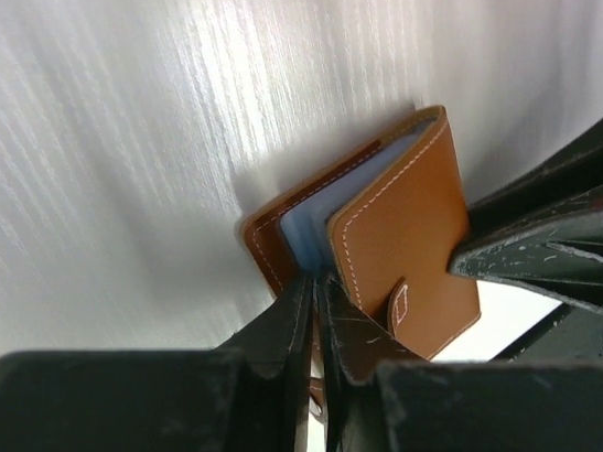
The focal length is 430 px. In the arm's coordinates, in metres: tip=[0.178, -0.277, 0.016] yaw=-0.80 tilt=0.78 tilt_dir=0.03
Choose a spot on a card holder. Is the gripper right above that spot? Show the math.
Card holder: pixel (386, 206)
Spot straight below the gripper: (306, 272)
Gap right in the picture ≈ 0.017 m
Gap up in the picture ≈ 0.027 m
Picture right, in the arm's axes = (cos(yaw), sin(yaw)) = (cos(-0.80), sin(-0.80)) = (0.697, -0.717)
Picture up, in the arm's axes = (-sin(yaw), cos(yaw)) = (0.717, 0.697)
Move = gap right × picture right + gap up × picture up = 0.017 × (0.697, -0.717) + 0.027 × (0.717, 0.697) = (0.031, 0.007) m
Target = tip + move = (0.178, -0.277) + (0.031, 0.007) = (0.209, -0.270) m
Length of the move = √(0.031² + 0.007²) = 0.032 m
Lined up (within 0.02 m)? 0.032 ≥ 0.02, so no
